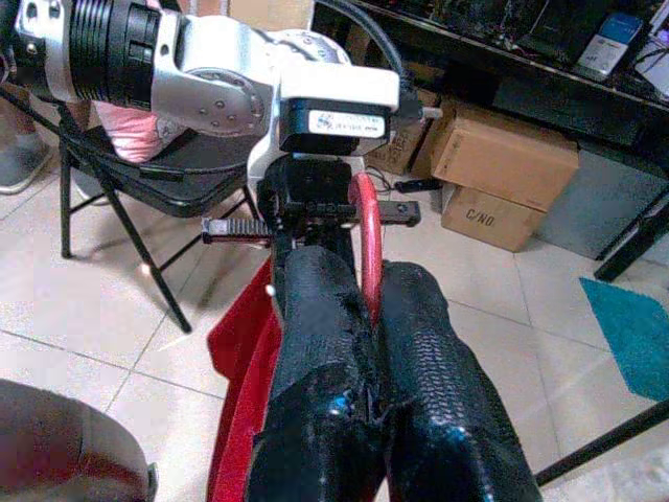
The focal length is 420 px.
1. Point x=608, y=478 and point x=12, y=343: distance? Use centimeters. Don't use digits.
One hundred eighteen centimetres.
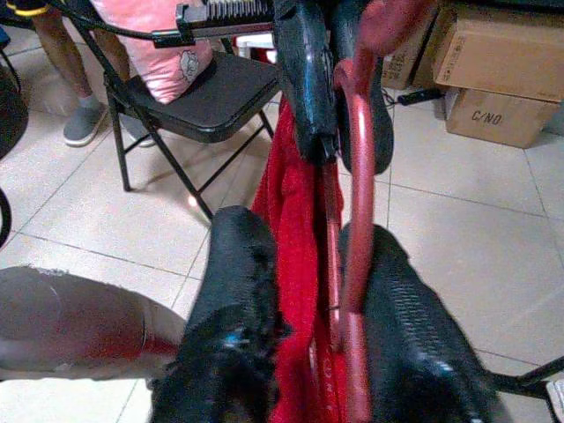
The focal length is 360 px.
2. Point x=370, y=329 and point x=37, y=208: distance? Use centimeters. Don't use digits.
One hundred thirty-eight centimetres.
